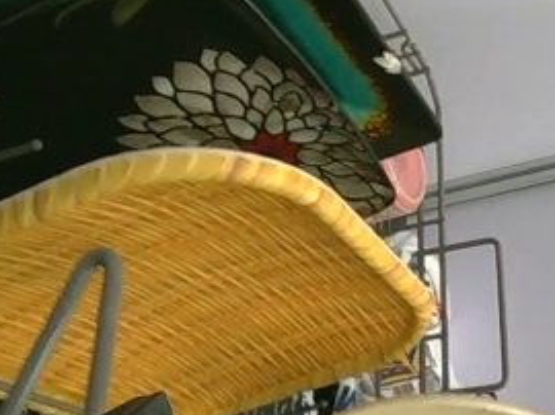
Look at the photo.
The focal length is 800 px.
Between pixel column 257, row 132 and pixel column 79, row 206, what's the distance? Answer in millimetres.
139
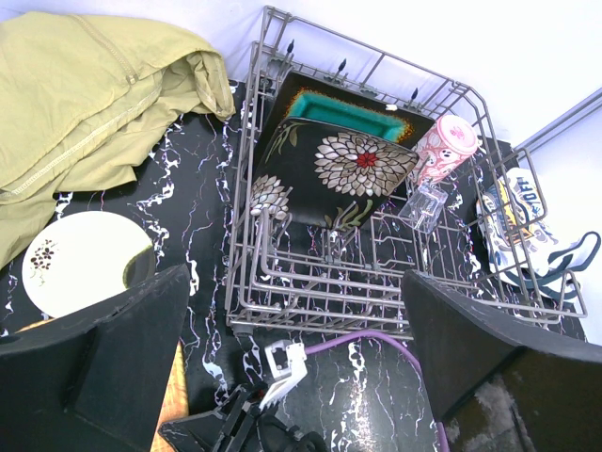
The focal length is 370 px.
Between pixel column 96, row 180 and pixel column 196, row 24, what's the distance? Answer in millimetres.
305
